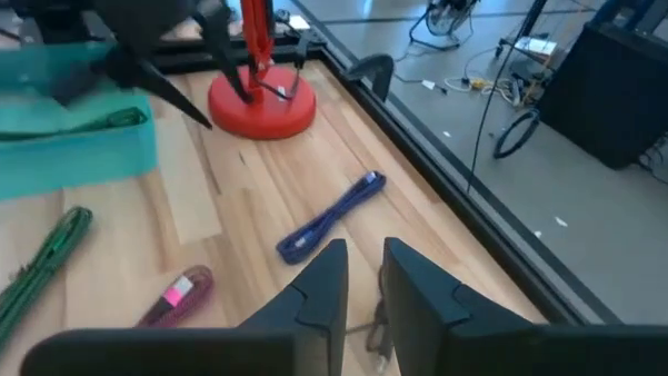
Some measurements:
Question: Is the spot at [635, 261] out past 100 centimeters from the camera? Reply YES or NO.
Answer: YES

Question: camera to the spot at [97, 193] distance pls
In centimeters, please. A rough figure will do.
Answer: 37

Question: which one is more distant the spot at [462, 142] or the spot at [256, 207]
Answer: spot at [462, 142]

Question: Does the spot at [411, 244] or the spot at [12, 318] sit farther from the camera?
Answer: spot at [411, 244]

